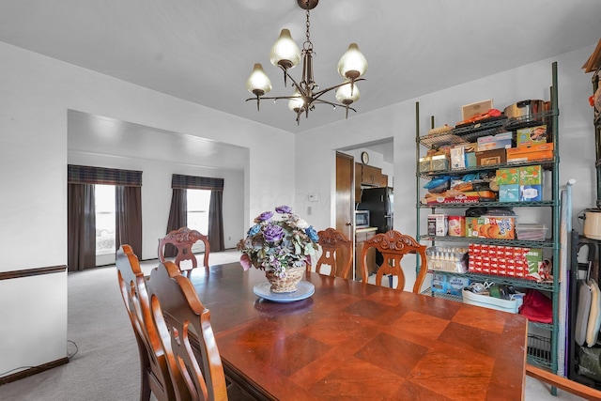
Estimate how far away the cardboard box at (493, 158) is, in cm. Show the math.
Opposite edges: (476, 159), (506, 156)
Physical size ≈ 23.7 cm
Apparent size = √((506 - 476)² + (159 - 156)²) = 30 px
Focal length ≈ 260 px
Distance = focal length × physical size / apparent size = 260 × 23.7 / 30 = 205.4 cm
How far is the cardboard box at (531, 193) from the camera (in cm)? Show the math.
Opposite edges: (520, 193), (542, 193)
Physical size ≈ 16.0 cm
Apparent size = 542 - 520 = 22 px
Distance = focal length × physical size / apparent size = 260 × 16.0 / 22 = 189.1 cm
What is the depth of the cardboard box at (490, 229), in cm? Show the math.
Opposite edges: (465, 226), (515, 228)
Physical size ≈ 39.3 cm
Apparent size = √((515 - 465)² + (228 - 226)²) = 50 px
Distance = focal length × physical size / apparent size = 260 × 39.3 / 50 = 204.4 cm
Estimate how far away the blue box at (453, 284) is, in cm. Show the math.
Opposite edges: (431, 280), (469, 284)
Physical size ≈ 33.3 cm
Apparent size = √((469 - 431)² + (284 - 280)²) = 38 px
Distance = focal length × physical size / apparent size = 260 × 33.3 / 38 = 227.8 cm
